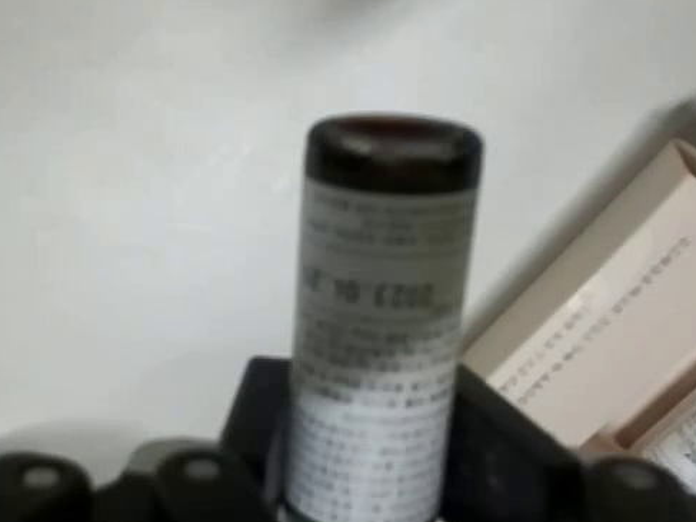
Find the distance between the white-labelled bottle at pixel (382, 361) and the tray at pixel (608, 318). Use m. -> Approx. 0.157 m
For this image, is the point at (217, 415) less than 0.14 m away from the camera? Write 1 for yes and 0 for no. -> 0
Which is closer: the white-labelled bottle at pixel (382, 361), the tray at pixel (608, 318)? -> The white-labelled bottle
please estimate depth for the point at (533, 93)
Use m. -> Approx. 0.288 m
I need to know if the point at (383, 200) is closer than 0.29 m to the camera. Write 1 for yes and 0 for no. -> 1
